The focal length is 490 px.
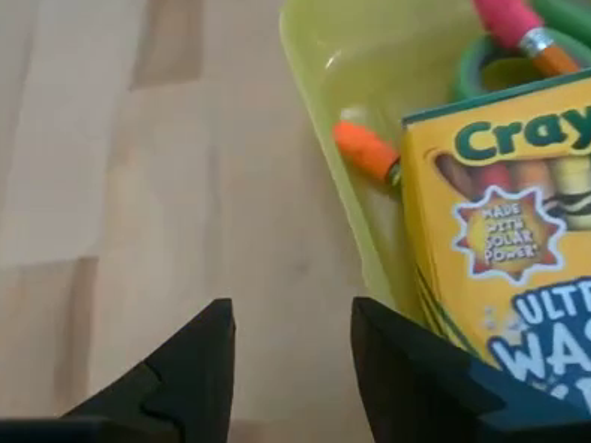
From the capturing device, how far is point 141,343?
0.15 metres

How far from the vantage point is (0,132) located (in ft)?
0.65

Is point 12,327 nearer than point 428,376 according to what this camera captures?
No

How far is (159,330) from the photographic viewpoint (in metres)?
0.15

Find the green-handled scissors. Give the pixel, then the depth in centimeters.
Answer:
(560, 11), 15.4 centimeters

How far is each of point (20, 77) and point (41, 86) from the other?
14mm

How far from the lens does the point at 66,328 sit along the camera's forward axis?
15.9cm

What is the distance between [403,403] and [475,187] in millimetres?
61

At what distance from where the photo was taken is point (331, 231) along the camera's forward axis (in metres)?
0.16

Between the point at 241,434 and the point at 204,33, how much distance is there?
0.503 feet

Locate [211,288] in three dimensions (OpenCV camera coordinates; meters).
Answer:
(-0.027, 0.022, 0.156)

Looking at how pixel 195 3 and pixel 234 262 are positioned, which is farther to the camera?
pixel 195 3

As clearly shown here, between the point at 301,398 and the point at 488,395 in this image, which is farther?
the point at 301,398

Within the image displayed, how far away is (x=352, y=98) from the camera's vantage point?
172 millimetres

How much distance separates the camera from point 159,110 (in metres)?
0.19

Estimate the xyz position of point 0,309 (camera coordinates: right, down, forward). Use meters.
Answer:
(-0.108, 0.032, 0.167)

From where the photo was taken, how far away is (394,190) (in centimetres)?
15.1

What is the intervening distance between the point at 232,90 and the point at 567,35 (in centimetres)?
11.0
